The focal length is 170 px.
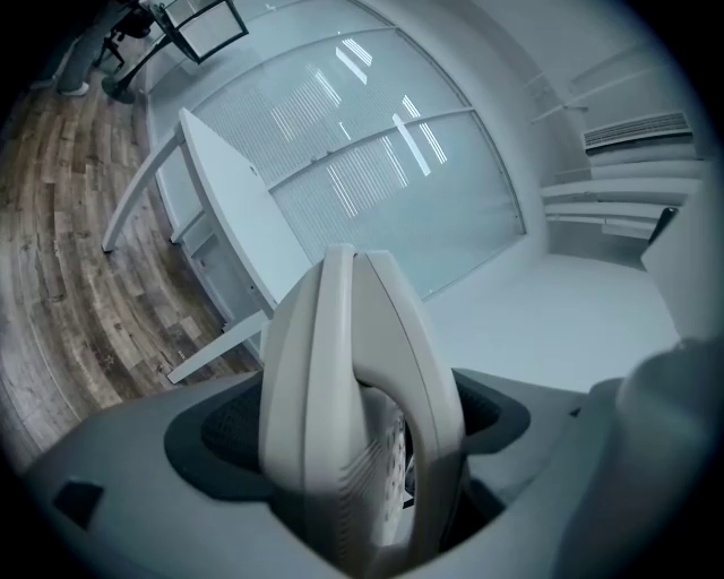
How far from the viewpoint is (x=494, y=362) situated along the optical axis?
33.89 inches

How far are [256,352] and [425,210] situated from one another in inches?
58.92

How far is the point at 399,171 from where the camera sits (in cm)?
91.5

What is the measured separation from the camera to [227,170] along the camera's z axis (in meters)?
0.444

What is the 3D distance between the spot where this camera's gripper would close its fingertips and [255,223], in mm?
607

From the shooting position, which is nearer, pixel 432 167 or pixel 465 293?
pixel 432 167

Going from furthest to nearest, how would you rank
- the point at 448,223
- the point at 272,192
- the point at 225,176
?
the point at 448,223
the point at 272,192
the point at 225,176

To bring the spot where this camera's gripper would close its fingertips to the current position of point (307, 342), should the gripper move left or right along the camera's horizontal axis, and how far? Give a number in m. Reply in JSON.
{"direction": "left", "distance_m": 0.034}

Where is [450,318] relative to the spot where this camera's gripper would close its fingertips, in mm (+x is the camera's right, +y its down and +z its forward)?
(628, 153, 1019)

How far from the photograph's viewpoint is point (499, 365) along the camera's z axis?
83.5cm

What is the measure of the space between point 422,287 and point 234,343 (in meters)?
1.049

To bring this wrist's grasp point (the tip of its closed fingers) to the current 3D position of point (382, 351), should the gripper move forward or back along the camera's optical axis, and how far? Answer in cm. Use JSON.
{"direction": "back", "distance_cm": 3.6}

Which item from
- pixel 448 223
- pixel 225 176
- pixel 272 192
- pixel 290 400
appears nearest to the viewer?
pixel 290 400

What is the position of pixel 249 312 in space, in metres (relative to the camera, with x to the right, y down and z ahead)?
(-0.755, 0.157, 1.029)

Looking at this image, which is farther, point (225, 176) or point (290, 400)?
point (225, 176)

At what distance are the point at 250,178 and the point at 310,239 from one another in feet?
1.497

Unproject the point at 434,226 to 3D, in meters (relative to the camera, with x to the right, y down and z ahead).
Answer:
(0.472, -0.404, 1.015)

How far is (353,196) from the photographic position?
93.0cm

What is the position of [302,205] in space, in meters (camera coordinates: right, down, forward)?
(-0.344, -0.494, 0.913)

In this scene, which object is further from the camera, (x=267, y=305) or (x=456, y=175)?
(x=456, y=175)

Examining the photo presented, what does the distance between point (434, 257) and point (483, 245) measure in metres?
0.424

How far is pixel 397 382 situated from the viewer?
6.7cm

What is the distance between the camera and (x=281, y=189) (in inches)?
34.44

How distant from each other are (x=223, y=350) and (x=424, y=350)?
2.087 ft

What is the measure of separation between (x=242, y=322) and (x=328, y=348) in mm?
497

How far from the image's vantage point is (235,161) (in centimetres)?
54.2

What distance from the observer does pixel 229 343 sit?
0.449 meters
